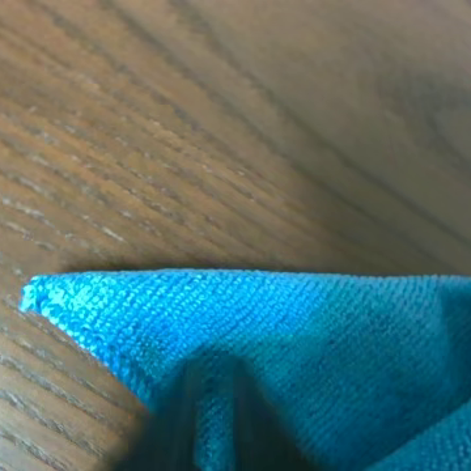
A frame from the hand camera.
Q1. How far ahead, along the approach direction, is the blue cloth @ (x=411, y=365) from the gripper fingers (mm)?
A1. Roughly 14mm.

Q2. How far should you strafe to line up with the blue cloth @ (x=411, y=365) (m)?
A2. 0.053m to the right.

